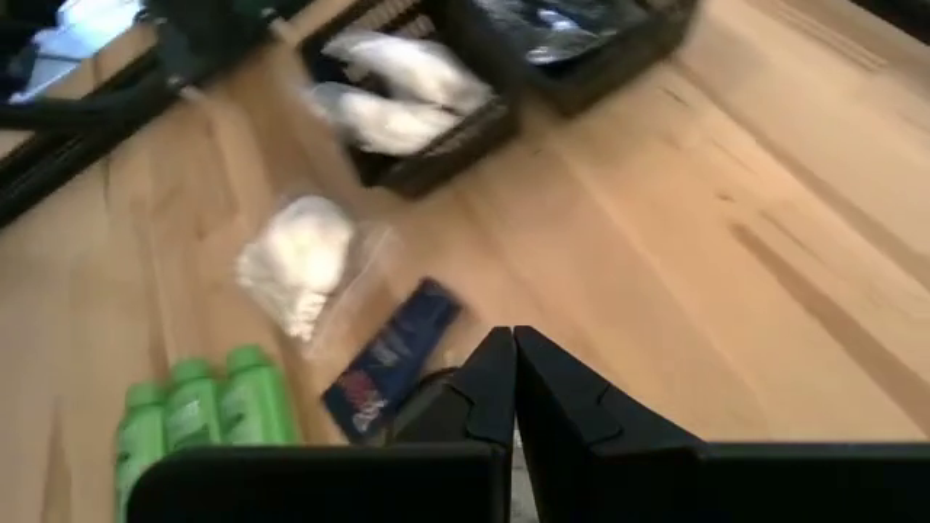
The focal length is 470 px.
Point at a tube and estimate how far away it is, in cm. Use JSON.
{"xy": [393, 356], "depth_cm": 25.8}
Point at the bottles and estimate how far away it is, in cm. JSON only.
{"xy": [196, 414], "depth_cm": 28.1}
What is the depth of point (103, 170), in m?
0.46
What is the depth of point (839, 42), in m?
0.26
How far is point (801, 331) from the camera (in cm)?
21.7
